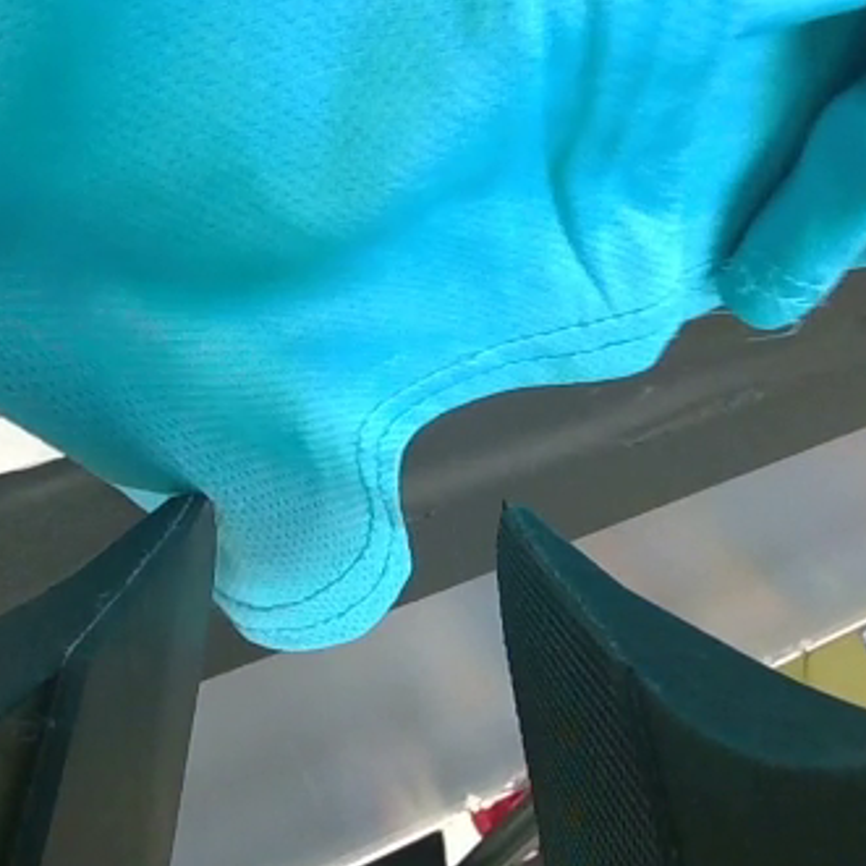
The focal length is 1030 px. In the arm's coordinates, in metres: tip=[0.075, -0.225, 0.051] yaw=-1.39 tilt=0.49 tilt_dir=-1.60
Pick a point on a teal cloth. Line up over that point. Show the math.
Teal cloth: at (252, 116)
Where the gripper would land: (289, 426)
Gap right in the picture ≈ 0.003 m
Gap up in the picture ≈ 0.053 m
Picture right, in the arm's axes = (cos(yaw), sin(yaw)) = (cos(-1.39), sin(-1.39)) = (0.180, -0.984)
Picture up, in the arm's axes = (-sin(yaw), cos(yaw)) = (0.984, 0.180)
Move = gap right × picture right + gap up × picture up = 0.003 × (0.180, -0.984) + 0.053 × (0.984, 0.180) = (0.053, 0.007) m
Goal = tip + move = (0.075, -0.225) + (0.053, 0.007) = (0.128, -0.218) m
Distance to move = √(0.053² + 0.007²) = 0.053 m
Already lined up (within 0.02 m)? 0.053 ≥ 0.02, so no
